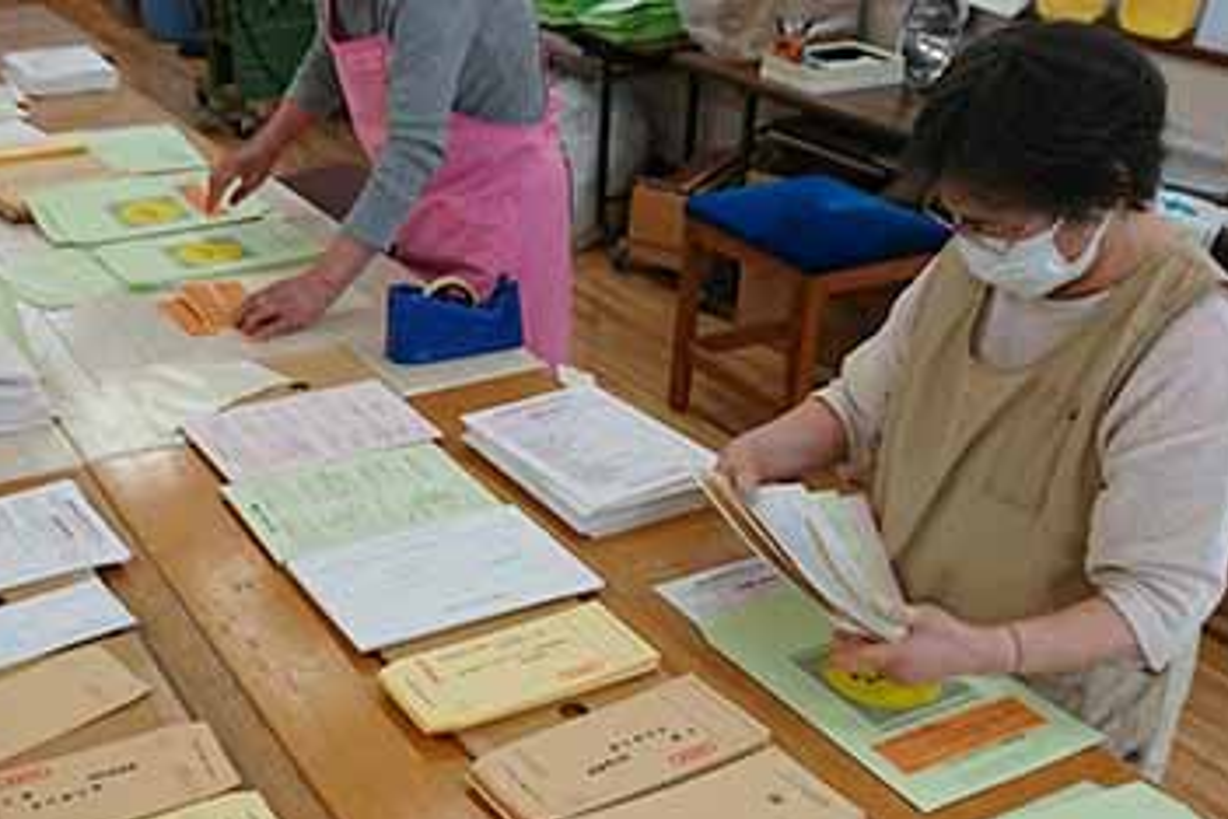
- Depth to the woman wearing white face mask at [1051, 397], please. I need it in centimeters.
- about 150.6 centimeters
